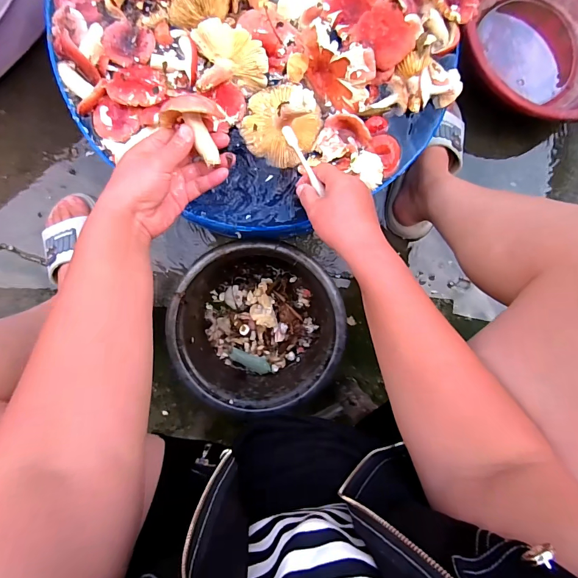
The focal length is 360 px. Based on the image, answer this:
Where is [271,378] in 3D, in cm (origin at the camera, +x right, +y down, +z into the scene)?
(-3.2, 16.3, 67.2)

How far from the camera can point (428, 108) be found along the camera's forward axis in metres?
0.49

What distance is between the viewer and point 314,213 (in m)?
0.39

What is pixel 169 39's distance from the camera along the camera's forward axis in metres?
0.47

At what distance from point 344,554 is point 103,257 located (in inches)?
11.44

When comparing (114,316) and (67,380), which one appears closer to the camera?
(67,380)

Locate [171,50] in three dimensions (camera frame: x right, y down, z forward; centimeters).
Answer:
(-16.1, -32.8, 47.1)

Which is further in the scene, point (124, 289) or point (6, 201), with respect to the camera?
point (6, 201)

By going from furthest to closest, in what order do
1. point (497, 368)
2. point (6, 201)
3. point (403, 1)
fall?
point (6, 201) → point (403, 1) → point (497, 368)

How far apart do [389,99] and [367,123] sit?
5.5cm

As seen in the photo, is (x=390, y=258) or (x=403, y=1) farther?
(x=403, y=1)

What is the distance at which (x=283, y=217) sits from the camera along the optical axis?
489 mm

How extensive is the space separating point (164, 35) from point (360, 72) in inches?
10.66

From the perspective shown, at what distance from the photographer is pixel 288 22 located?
0.47 meters

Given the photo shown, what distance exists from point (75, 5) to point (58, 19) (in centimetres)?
3.0

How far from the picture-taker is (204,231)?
0.69m

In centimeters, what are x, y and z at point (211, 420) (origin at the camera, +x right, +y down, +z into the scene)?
(-14.8, 24.9, 70.6)

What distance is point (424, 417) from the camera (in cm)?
32.0

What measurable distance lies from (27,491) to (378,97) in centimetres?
55.2

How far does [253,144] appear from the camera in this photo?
1.585 feet

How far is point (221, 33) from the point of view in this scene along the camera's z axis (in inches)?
17.57

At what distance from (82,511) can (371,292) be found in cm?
27.9

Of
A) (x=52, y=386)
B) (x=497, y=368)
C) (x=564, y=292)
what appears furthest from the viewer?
(x=497, y=368)
